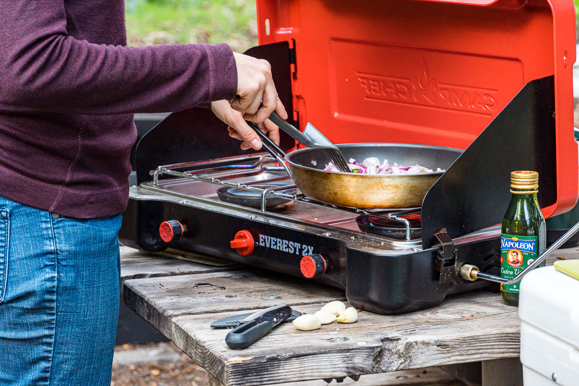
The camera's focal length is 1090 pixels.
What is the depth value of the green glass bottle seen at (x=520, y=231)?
Roughly 1.60m.
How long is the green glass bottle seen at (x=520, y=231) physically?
It comes to about 0.20m.
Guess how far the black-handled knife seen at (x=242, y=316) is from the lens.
1.57m.
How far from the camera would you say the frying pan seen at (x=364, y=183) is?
Around 1.58m.
